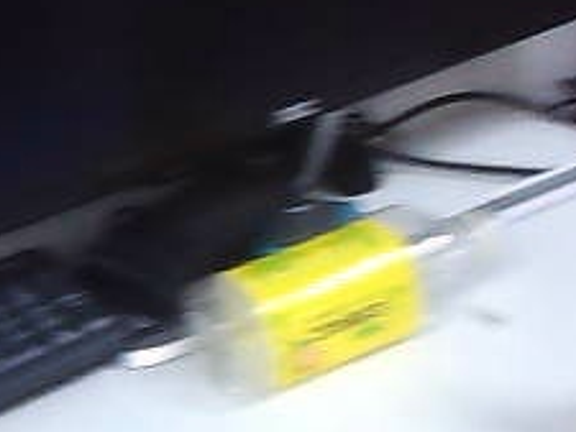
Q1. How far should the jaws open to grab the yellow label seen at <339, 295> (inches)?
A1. 3.3in

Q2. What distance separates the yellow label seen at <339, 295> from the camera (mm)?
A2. 557mm

